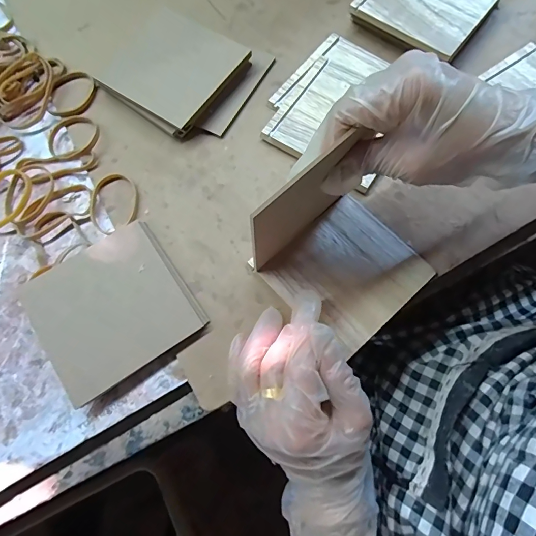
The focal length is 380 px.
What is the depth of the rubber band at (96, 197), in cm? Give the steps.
Endpoints: (109, 174), (109, 234)
Real size ~ 5.2 cm
Apparent size = 234 - 174 = 60 px
Depth = focal length * real size / apparent size = 380 * 5.2 / 60 = 32.9 cm
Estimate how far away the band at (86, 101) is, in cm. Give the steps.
Endpoints: (52, 91), (97, 91)
Real size ~ 4.3 cm
Apparent size = 97 - 52 = 45 px
Depth = focal length * real size / apparent size = 380 * 4.3 / 45 = 36.3 cm
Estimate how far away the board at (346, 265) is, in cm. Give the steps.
Endpoints: (287, 305), (376, 217)
Real size ~ 10.0 cm
Apparent size = sqrt((376 - 287)**2 + (305 - 217)**2) = 125 px
Depth = focal length * real size / apparent size = 380 * 10.0 / 125 = 30.4 cm
